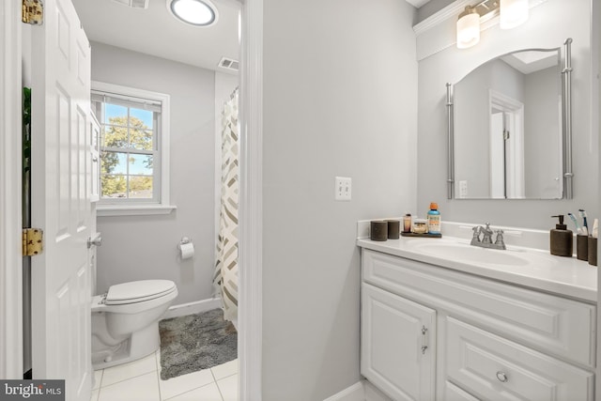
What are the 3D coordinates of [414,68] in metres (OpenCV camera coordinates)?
(0.77, -0.89, 1.77)

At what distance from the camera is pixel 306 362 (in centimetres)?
126

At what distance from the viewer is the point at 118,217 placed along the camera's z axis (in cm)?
229

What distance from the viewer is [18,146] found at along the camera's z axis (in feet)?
2.56

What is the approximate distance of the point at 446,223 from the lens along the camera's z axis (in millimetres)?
1596

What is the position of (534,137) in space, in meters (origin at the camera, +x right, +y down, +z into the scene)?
(1.14, -0.31, 1.28)

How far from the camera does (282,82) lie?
3.94ft

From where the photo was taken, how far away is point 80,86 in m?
1.26

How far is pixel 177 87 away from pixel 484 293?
282 cm

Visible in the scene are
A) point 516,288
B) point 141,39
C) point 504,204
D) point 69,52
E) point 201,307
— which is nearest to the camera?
point 516,288

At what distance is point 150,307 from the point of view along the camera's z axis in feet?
5.86

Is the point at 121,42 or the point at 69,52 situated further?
the point at 121,42

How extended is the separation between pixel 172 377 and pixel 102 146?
198cm

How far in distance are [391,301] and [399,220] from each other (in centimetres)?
56

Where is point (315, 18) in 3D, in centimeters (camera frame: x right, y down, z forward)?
(8, -90, 129)

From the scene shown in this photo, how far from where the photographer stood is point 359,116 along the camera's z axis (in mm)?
1453

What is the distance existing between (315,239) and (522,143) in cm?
116

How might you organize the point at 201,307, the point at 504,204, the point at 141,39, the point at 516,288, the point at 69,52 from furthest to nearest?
the point at 201,307 → the point at 141,39 → the point at 504,204 → the point at 69,52 → the point at 516,288

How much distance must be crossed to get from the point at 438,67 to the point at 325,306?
161 cm

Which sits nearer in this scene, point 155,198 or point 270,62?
point 270,62

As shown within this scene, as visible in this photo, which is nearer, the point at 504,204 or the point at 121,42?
the point at 504,204

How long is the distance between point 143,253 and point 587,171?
3.00 metres

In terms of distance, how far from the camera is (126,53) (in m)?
2.31
